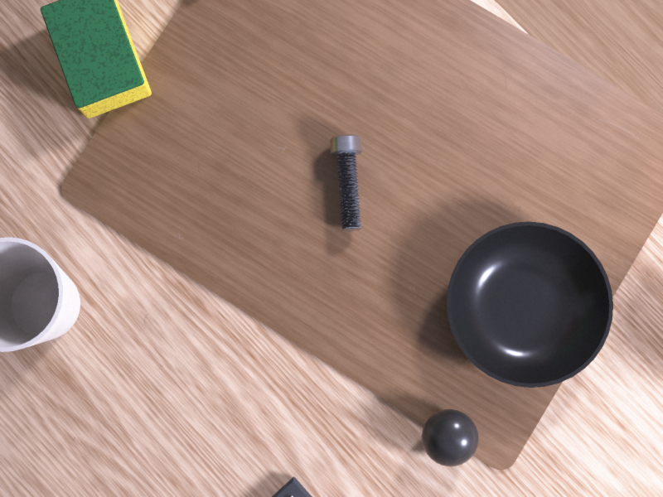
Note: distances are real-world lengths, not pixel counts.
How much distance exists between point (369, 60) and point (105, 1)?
213mm

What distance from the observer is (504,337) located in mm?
819

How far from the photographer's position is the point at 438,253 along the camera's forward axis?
0.832 m

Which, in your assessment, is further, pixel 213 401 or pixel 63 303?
pixel 213 401

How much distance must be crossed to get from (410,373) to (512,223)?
141 millimetres

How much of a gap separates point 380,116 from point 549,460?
0.990 ft

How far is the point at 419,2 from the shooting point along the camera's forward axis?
858 millimetres

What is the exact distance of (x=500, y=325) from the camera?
82.0 cm

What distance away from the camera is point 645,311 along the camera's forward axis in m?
0.827

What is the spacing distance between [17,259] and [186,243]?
0.130 m

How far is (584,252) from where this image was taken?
0.801 metres

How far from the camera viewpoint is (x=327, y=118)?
0.847m

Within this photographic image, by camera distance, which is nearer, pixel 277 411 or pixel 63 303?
pixel 63 303

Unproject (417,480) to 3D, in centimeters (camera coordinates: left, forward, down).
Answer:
(-6.6, 81.2, 18.0)

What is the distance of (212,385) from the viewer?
823mm

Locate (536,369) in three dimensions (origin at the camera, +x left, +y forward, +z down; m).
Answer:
(-0.157, 0.804, 0.093)
